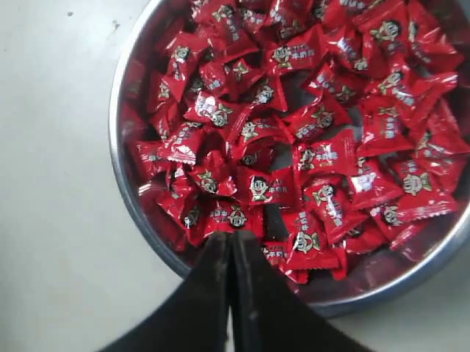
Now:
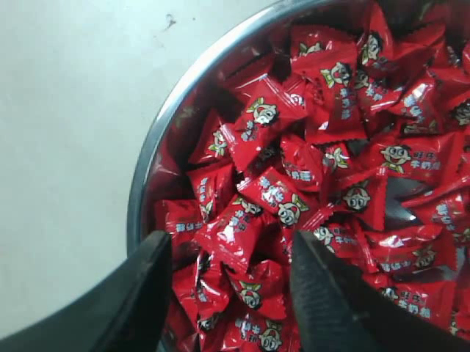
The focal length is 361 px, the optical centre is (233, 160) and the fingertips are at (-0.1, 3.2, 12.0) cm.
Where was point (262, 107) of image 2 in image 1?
[179, 51]
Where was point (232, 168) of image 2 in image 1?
[176, 103]
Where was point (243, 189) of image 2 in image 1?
[187, 115]
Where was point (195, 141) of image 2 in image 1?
[147, 96]
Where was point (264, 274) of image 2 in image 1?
[211, 162]
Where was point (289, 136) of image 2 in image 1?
[204, 64]
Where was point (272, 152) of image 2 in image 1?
[201, 85]
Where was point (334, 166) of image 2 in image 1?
[239, 74]
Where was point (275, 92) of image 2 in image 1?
[187, 39]
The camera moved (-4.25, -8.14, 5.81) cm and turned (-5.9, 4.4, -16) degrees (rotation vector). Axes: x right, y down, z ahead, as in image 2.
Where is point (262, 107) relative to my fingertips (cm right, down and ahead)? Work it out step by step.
In image 1: (179, 51)
Lens distortion: small
Corrected for the turn = (179, 51) rotated by (5.9, -4.4, 16) degrees = (187, -7)
Parallax in y = -7 - 107 = -114 px
Pixels from centre = -7 - 160 = -167 px
Depth = (focal length * move down - pixels from centre * move ahead) / parallax = (361 * (-8.14) - (-167) * 5.81) / (-114) = (-2938.54 - (-970.27)) / (-114) = -1968.27 / (-114) = 17.3 cm
Right of the camera = (x - centre x) * depth / focal length = (262 - 233) * 17.3 / 361 = 1.4 cm
Down from the camera = (y - centre y) * depth / focal length = (107 - 160) * 17.3 / 361 = -2.5 cm
From the fingertips = (right, down, depth) - fingertips = (1.4, -2.5, 17.3) - (-0.1, 3.2, 12.0) = (1.5, -5.7, 5.3) cm
Would the fingertips close on that exact spot? no
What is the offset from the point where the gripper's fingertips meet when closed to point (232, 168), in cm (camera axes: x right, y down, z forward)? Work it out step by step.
In image 1: (176, 103)
Lens distortion: small
Corrected for the turn = (176, 103) rotated by (5.9, -4.4, 16) degrees = (170, 45)
Parallax in y = 45 - 168 = -123 px
Pixels from centre = 45 - 160 = -115 px
Depth = (focal length * move down - pixels from centre * move ahead) / parallax = (361 * (-8.14) - (-115) * 5.81) / (-123) = (-2938.54 - (-668.15)) / (-123) = -2270.39 / (-123) = 18.5 cm
Right of the camera = (x - centre x) * depth / focal length = (232 - 233) * 18.5 / 361 = -0.1 cm
Down from the camera = (y - centre y) * depth / focal length = (168 - 160) * 18.5 / 361 = 0.4 cm
From the fingertips = (right, down, depth) - fingertips = (-0.1, 0.4, 18.5) - (-0.1, 3.2, 12.0) = (0.0, -2.8, 6.5) cm
Would the fingertips close on that exact spot? no
